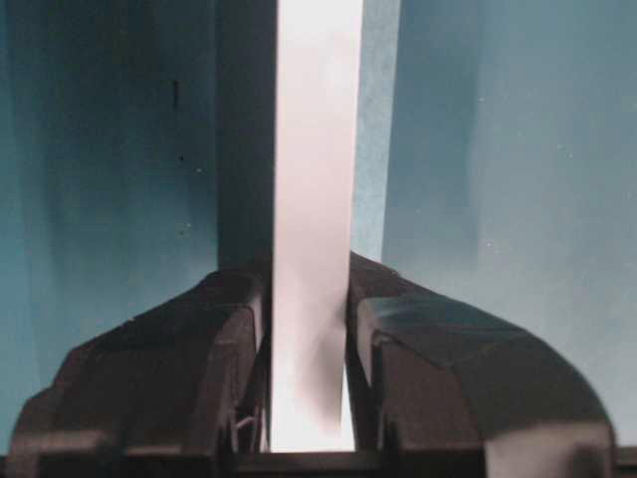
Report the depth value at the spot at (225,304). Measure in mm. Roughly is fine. 103 mm
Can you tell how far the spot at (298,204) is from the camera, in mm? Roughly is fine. 121 mm
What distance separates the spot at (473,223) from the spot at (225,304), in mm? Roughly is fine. 94 mm
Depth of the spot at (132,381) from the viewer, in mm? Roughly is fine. 71 mm
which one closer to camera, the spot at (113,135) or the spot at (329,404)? The spot at (329,404)
